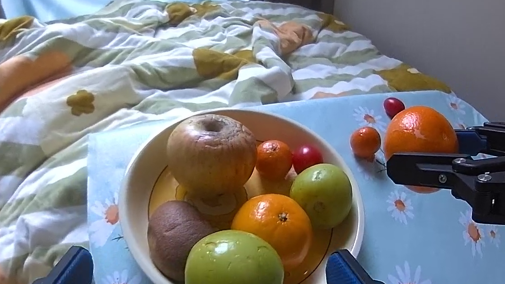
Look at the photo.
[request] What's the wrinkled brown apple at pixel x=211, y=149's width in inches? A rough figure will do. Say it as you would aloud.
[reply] Three inches.
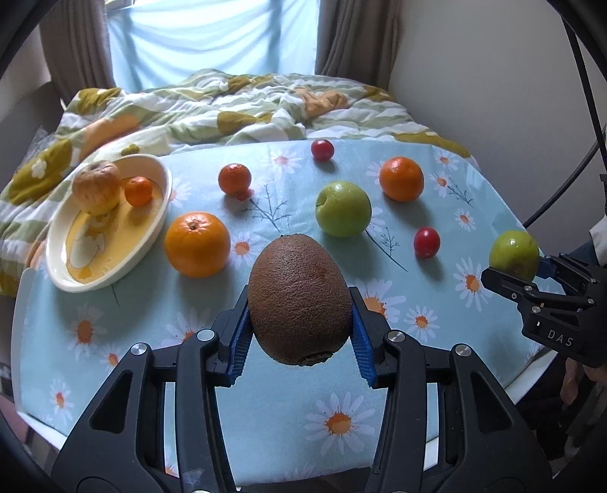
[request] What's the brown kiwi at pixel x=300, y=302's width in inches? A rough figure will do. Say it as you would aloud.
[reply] Two inches.
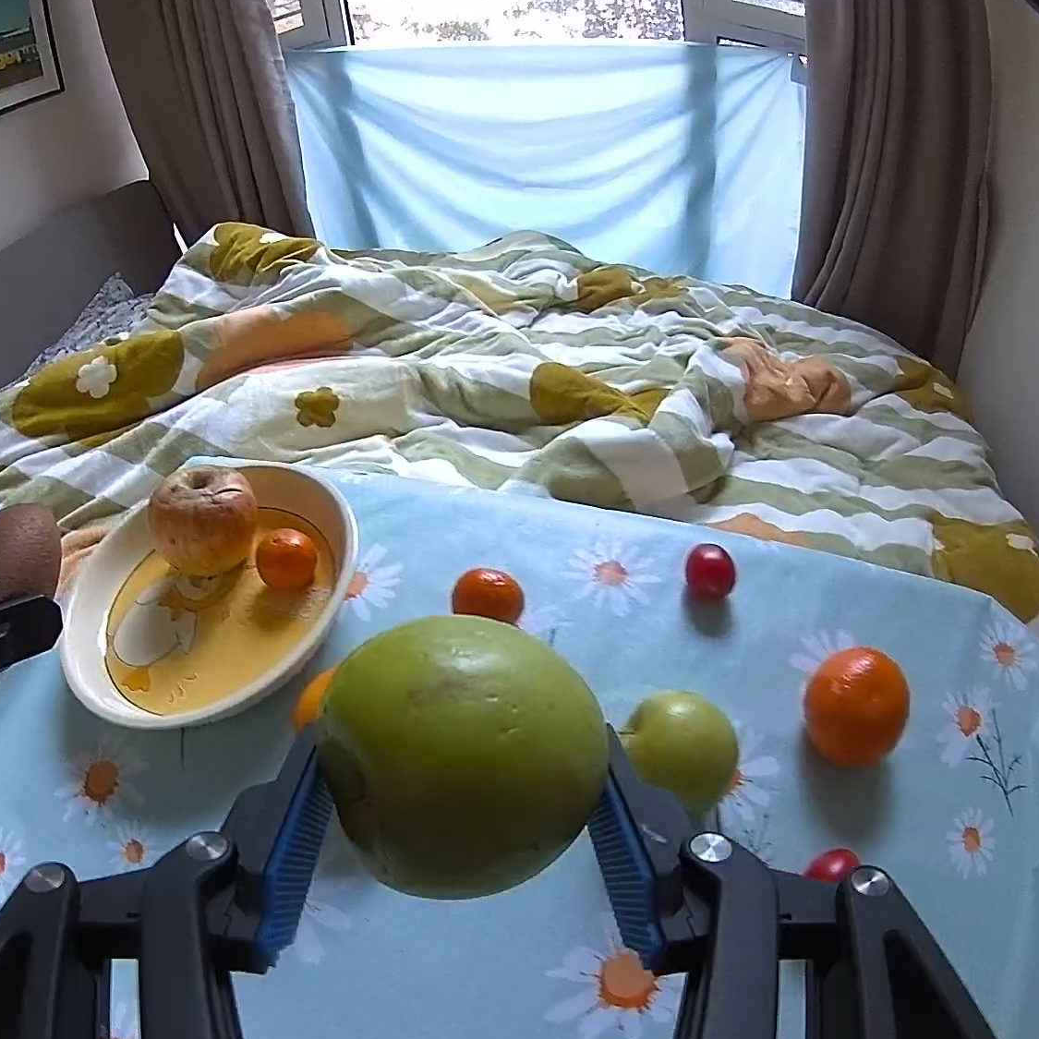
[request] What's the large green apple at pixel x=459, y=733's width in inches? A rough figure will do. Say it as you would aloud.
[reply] Two inches.
